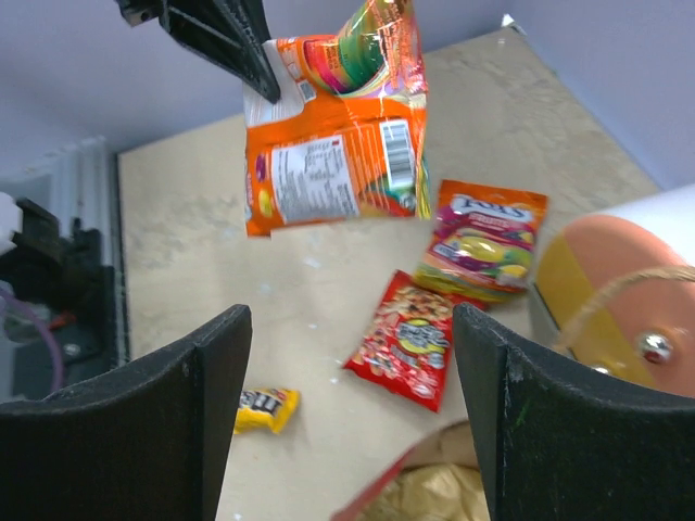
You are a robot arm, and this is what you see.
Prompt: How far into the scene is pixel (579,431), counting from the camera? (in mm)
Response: 66 millimetres.

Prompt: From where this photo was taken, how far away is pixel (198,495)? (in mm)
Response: 100 millimetres.

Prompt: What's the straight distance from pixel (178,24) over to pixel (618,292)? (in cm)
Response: 33.1 centimetres.

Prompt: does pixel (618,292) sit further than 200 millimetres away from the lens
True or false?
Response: True.

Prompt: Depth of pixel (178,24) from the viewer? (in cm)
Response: 25.8 centimetres.

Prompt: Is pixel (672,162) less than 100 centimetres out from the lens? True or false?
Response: True.

